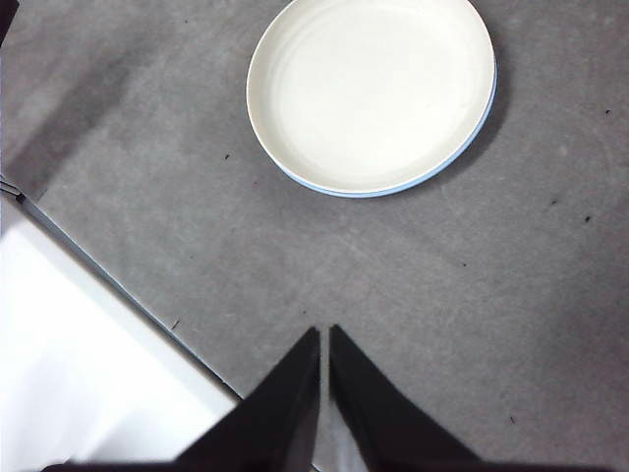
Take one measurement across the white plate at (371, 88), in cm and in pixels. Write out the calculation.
Physical size ≈ 20.6 cm
Opposite edges: (246, 98), (493, 98)
Size in pixels = 493 - 246 = 247 px
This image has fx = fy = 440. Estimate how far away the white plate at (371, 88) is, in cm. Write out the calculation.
Distance = focal length × physical size / size in pixels = 440 × 20.6 / 247 = 36.7 cm
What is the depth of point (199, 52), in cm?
46.6
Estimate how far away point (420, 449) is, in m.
0.069
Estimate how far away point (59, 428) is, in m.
0.375
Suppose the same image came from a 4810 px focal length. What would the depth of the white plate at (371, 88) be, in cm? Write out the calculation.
Distance = focal length × physical size / size in pixels = 4810 × 20.6 / 247 = 401.2 cm
